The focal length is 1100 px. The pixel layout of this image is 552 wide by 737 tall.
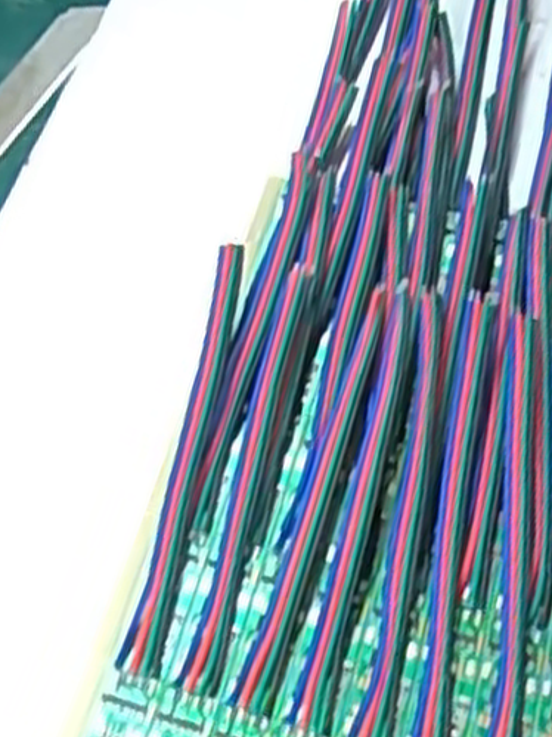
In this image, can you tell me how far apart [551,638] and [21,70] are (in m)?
0.241

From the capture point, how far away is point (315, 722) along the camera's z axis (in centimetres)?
22.6

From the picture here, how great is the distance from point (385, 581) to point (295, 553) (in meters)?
0.020

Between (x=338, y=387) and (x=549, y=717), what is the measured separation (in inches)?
3.18

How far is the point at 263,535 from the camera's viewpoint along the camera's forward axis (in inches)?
9.63

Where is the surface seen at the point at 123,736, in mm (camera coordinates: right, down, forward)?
(-31, 73, 226)

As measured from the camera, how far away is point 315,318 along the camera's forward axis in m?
0.264

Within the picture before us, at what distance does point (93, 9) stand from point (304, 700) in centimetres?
24.6

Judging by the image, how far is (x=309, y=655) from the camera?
0.762ft

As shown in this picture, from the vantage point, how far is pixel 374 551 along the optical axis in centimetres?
24.2

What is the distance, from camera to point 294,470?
0.821ft

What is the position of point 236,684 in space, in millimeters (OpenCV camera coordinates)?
(-8, 64, 230)

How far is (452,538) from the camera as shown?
0.790 feet

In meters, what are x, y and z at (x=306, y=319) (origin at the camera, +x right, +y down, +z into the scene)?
(0.007, -0.012, 0.262)

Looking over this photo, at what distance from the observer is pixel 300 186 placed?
269 mm

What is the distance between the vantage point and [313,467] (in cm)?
25.0

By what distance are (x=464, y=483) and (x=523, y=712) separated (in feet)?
0.155
